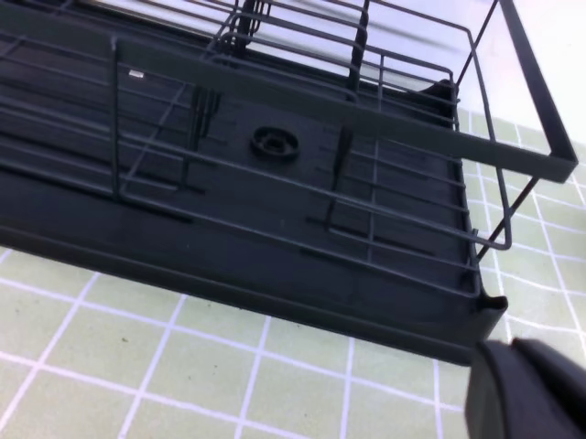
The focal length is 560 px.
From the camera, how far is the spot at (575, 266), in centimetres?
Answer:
42.2 cm
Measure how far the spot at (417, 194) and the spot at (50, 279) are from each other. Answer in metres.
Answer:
0.261 m
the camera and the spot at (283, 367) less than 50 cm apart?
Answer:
Yes
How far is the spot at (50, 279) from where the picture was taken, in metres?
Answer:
0.285 m
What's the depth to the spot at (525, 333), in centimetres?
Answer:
35.4 cm
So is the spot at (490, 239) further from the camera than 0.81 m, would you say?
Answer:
No
